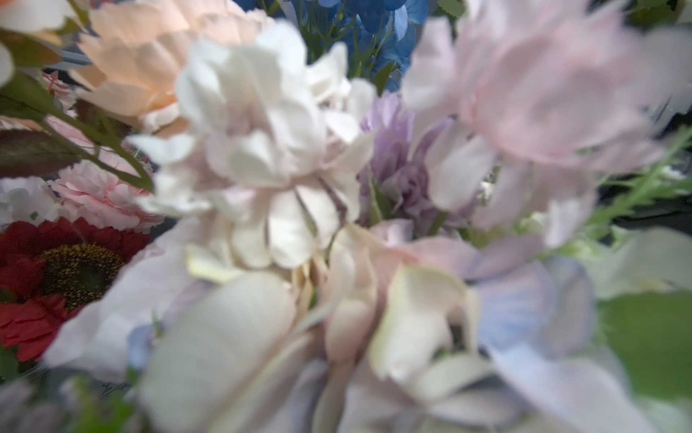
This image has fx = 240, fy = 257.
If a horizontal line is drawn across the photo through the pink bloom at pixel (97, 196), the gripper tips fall below it.
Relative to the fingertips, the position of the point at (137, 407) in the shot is lower.
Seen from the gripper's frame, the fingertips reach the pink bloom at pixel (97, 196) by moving 18.8 cm left, 1.8 cm up and 11.3 cm forward.
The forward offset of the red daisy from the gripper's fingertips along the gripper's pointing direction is 7.3 cm.
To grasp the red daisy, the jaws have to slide left.
